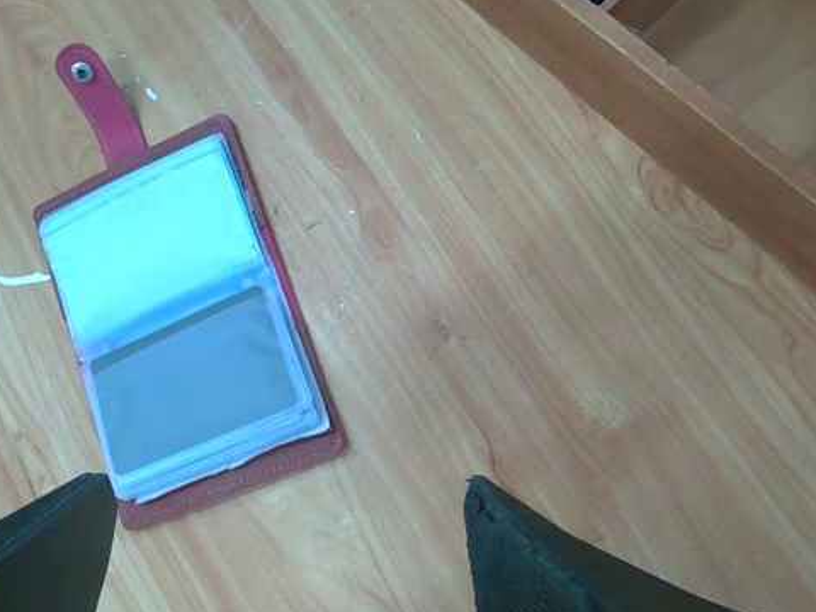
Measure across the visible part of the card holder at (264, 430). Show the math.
Real size ≈ 20.7 cm
Opposite edges: (79, 45), (238, 492)
Apparent size = √((238 - 79)² + (492 - 45)²) = 474 px
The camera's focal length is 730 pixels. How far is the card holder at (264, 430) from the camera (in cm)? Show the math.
Distance = focal length × real size / apparent size = 730 × 20.7 / 474 = 31.9 cm
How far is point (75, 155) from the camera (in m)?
0.346
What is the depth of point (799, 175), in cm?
21.5
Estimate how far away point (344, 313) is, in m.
0.301
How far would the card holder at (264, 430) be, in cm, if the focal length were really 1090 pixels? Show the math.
Distance = focal length × real size / apparent size = 1090 × 20.7 / 474 = 47.6 cm
